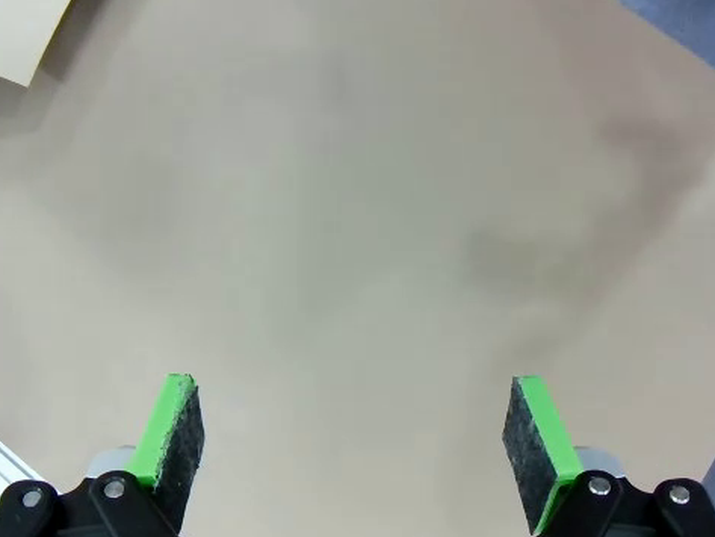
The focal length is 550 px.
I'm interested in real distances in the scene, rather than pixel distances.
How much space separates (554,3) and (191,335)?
0.393 m

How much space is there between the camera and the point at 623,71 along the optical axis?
389 millimetres

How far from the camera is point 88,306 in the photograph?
0.400 meters

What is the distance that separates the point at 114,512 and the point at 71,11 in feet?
1.567

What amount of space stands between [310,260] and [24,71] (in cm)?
28.9

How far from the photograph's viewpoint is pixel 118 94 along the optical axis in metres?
0.399

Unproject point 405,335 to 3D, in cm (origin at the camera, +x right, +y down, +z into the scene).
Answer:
(3.5, 4.8, 38.8)

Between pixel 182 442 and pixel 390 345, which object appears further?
pixel 390 345

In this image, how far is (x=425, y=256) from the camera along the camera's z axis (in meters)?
0.390

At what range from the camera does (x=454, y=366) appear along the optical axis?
15.18 inches

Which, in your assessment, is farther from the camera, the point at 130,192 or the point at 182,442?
the point at 130,192

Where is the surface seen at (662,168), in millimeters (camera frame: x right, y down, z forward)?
(244, -78, 384)

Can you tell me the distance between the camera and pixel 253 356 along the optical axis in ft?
1.287

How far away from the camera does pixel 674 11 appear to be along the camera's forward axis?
1281mm

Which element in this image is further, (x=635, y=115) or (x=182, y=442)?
(x=635, y=115)

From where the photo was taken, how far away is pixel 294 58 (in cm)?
39.9

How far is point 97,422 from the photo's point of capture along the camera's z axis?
396mm

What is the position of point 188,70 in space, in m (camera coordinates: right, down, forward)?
(-0.135, -0.155, 0.397)

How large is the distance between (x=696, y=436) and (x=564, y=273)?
0.605 feet

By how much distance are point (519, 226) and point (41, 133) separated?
397mm

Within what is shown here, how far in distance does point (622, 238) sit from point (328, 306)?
22.8 cm
